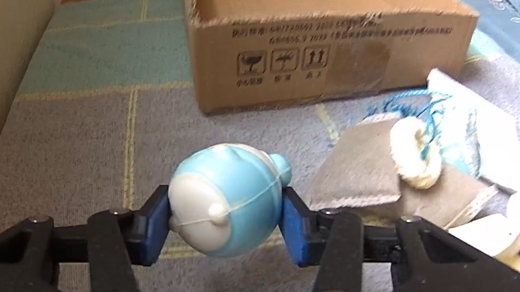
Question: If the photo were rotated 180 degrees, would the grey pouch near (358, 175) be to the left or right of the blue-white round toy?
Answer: left

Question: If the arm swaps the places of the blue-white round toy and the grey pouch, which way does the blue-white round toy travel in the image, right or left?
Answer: right

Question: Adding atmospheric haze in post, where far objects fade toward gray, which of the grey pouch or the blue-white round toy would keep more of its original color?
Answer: the blue-white round toy

